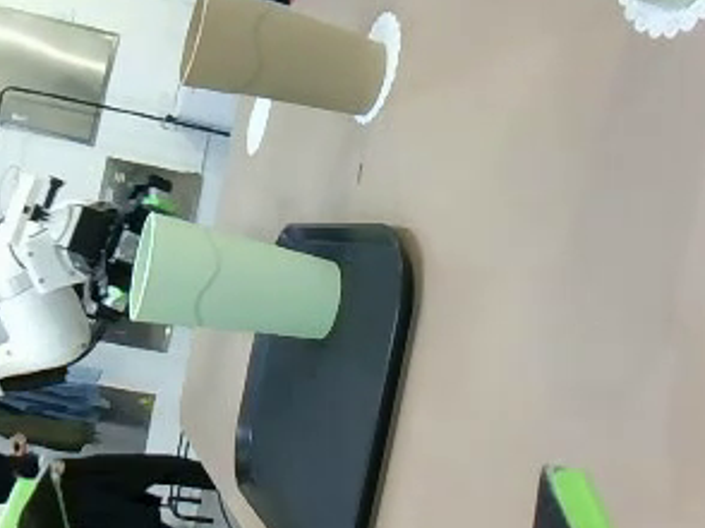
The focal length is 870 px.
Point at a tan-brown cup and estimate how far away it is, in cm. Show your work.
Pixel: (248, 46)
Edges: (276, 98), (294, 11)
Size in the image = sqrt((294 - 276)^2 + (98 - 11)^2) = 89 px
Actual size: about 7.1 cm
Depth = focal length * actual size / size in the image = 870 * 7.1 / 89 = 69.4 cm
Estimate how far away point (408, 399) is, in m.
0.543
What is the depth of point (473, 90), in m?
0.533
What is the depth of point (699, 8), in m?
0.333
